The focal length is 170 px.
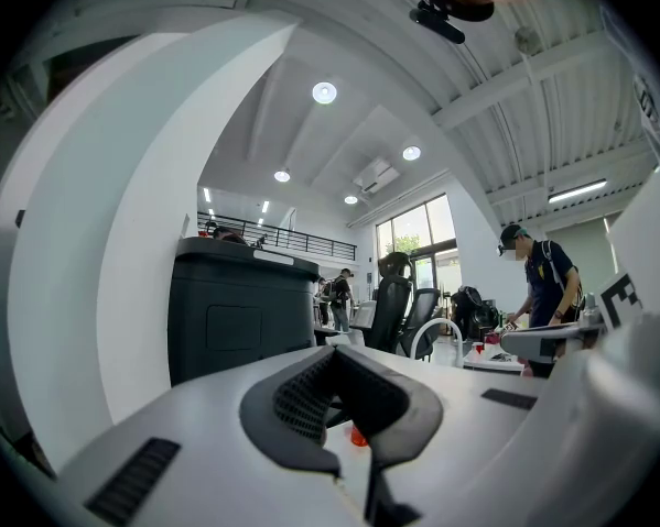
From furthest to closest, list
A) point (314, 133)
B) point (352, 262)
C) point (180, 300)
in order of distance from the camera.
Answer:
point (352, 262) > point (314, 133) > point (180, 300)

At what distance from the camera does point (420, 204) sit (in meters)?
4.955

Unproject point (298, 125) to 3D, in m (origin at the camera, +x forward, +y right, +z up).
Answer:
(3.847, -0.894, 3.832)

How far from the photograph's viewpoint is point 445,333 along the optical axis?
329.5cm

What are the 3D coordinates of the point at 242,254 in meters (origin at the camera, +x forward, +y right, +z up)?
(0.402, -0.224, 0.023)

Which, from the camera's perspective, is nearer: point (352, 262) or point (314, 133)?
point (314, 133)

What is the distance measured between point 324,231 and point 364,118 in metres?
3.954

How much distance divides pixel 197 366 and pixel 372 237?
20.900 feet

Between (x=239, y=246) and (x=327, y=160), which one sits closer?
(x=239, y=246)

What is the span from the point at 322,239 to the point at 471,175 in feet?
16.520

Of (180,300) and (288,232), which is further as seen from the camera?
(288,232)

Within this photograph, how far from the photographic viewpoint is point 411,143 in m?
3.718

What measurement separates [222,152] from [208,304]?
20.914ft

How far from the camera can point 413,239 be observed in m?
5.108

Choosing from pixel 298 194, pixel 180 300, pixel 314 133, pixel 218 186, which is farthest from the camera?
pixel 298 194

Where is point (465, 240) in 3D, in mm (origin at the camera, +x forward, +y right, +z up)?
(3505, 3415, 603)

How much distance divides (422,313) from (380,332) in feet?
2.267

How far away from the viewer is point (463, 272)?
349.4 centimetres

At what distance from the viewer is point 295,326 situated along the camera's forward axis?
547 mm

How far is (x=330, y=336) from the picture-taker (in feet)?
2.604

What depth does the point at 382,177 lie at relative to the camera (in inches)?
192.62

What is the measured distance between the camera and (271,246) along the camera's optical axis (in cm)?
537.0

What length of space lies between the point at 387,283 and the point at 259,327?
0.560 m
